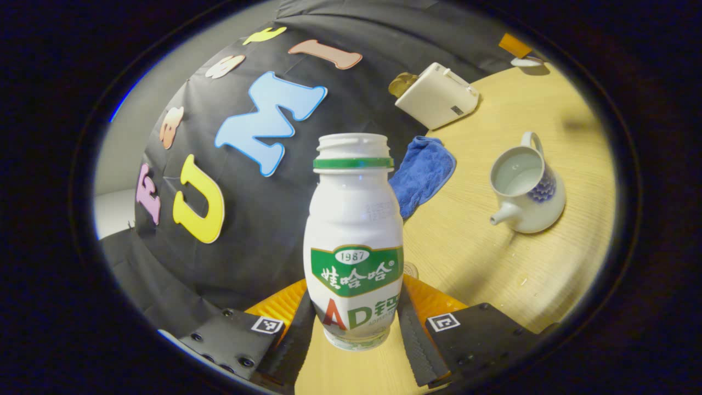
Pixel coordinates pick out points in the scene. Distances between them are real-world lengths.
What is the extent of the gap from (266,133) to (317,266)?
56.6 cm

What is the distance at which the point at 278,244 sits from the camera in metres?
0.56

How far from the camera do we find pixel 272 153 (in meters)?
0.51

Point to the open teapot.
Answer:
(526,188)

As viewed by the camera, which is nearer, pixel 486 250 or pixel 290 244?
pixel 486 250

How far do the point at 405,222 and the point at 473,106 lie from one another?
397mm

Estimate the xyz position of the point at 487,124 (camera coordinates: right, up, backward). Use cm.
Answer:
(30.1, 19.1, -26.5)

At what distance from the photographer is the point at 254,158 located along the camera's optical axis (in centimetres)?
50.0

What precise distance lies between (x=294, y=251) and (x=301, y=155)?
37.3cm

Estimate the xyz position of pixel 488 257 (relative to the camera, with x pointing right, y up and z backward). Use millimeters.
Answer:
(159, -76, -148)

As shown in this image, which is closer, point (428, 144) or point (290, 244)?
point (428, 144)

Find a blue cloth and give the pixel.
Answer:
[422,172]

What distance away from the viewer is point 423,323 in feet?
0.21

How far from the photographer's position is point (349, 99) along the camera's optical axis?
49.5 cm

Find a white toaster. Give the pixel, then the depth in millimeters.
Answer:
[438,101], 352 millimeters

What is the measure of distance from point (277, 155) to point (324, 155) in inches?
19.70

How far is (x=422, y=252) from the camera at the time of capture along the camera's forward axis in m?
0.27

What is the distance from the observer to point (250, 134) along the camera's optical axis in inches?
19.04

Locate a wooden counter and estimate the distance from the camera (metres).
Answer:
(493, 258), 0.140 metres

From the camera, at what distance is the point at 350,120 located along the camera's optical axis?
52.8 cm

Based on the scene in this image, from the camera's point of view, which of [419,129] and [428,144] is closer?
[428,144]
